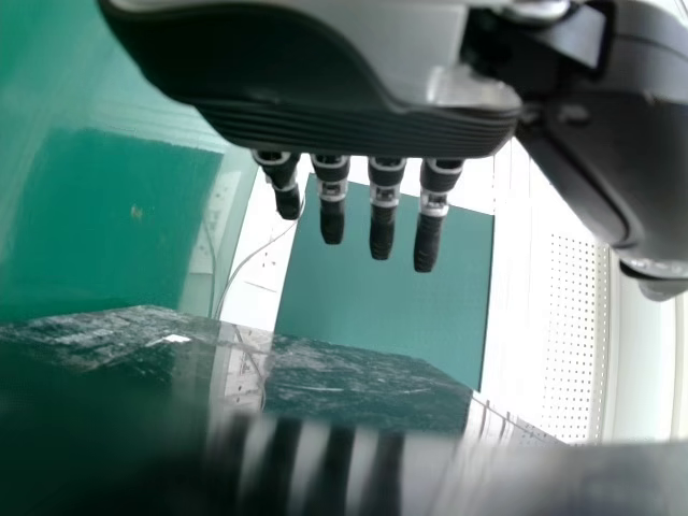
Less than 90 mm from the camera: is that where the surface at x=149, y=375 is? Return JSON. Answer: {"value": false}
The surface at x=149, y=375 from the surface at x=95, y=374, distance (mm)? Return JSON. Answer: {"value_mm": 25}
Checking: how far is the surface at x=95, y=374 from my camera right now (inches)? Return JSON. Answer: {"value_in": 5.3}
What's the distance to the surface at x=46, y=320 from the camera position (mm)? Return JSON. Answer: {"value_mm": 177}
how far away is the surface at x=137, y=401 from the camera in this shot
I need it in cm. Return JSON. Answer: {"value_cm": 12.9}
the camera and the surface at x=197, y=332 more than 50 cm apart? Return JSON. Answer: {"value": false}
